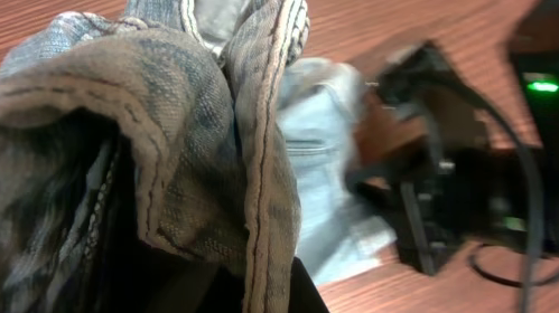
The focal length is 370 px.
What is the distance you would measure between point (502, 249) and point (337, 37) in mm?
260

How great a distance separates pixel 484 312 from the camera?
358 millimetres

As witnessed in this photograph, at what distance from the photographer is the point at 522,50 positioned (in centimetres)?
14.3

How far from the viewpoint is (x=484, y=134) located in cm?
23.9

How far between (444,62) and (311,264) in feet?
0.625

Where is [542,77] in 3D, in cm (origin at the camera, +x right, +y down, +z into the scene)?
(10.2, -3.1, 14.2)

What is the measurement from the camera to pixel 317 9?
31.9 centimetres

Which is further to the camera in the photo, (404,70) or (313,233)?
(313,233)

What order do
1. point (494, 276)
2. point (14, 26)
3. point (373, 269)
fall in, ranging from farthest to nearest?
point (494, 276) → point (373, 269) → point (14, 26)

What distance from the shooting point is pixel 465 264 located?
353 mm

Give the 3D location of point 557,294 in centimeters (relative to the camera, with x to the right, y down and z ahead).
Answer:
(27.7, 13.8, 37.2)

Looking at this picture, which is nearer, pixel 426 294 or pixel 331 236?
pixel 331 236

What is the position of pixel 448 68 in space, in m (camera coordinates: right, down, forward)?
(0.107, -0.056, 0.231)

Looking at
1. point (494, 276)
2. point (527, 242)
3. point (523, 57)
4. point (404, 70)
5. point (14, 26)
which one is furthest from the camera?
point (494, 276)

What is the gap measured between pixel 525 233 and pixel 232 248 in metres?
0.161

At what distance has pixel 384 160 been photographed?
0.810 ft

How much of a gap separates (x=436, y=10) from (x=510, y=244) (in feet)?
0.775

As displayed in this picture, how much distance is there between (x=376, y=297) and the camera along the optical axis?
0.337 meters

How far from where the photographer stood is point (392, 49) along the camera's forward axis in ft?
1.094

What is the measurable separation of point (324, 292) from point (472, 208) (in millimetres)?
168

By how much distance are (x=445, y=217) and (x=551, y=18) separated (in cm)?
11.7

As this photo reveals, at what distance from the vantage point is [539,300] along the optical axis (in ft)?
1.211

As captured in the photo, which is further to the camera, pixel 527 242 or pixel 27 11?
pixel 27 11
